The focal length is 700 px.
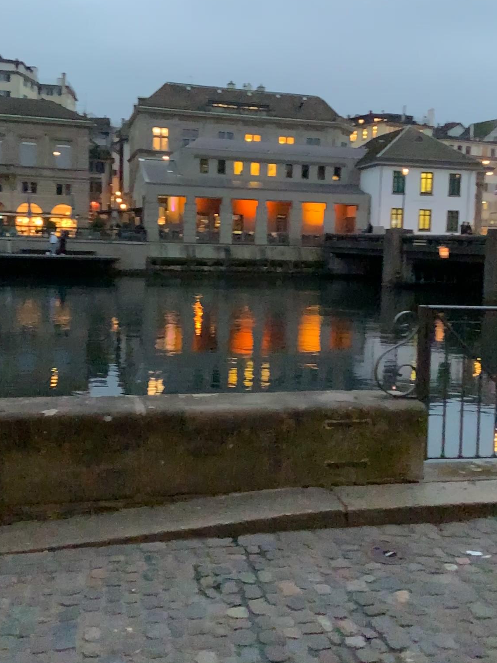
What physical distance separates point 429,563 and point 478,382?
57.3 inches

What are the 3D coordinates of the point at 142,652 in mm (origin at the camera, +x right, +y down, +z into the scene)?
(-368, 1116, 2508)

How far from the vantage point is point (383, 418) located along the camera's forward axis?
4.18 meters

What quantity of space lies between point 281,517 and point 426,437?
111cm

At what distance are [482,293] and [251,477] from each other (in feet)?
5.96

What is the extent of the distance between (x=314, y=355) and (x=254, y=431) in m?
0.61

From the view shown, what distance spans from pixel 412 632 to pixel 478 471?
1.84m

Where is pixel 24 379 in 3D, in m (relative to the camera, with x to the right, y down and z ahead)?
(-1.25, 0.26, 3.92)

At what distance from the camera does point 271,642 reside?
2.59 meters

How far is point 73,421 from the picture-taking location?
148 inches

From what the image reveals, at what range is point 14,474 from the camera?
12.2ft

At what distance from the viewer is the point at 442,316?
433cm

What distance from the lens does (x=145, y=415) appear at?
389 centimetres

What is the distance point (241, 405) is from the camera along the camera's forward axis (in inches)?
160

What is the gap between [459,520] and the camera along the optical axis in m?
3.80

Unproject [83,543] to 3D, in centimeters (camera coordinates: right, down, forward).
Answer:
(-80, 102, 345)

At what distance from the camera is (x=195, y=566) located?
3.22m
